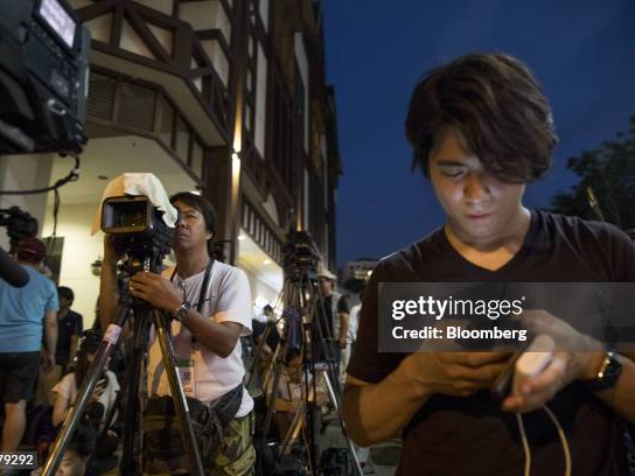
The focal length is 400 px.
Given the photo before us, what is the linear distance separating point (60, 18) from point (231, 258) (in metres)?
7.97

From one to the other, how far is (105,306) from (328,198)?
34.8 metres

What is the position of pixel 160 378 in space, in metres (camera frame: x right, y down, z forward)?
(-0.66, 0.59, 1.70)

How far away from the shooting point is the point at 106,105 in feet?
20.9

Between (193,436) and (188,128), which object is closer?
(193,436)

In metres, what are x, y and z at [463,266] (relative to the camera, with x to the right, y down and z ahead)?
(0.33, 0.06, 0.91)

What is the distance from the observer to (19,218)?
124 inches

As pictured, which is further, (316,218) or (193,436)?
(316,218)

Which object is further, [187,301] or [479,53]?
[187,301]

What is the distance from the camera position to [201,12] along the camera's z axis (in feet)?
29.8

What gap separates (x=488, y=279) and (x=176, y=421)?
4.33 feet

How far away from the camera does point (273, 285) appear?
20216 mm

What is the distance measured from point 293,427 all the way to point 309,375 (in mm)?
566

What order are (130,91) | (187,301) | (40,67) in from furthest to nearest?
(130,91), (187,301), (40,67)

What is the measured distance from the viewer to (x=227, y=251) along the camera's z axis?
914 centimetres

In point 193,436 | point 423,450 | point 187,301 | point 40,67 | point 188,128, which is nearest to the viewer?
point 40,67

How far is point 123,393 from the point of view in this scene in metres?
1.67

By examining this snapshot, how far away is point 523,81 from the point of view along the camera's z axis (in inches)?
33.1

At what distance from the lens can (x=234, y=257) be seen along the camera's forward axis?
8836 mm

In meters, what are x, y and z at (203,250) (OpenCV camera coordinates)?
(-0.56, 0.06, 2.00)

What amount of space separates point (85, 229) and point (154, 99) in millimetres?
4054

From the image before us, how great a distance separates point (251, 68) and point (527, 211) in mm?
11988

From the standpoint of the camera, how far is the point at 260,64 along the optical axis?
13.1m
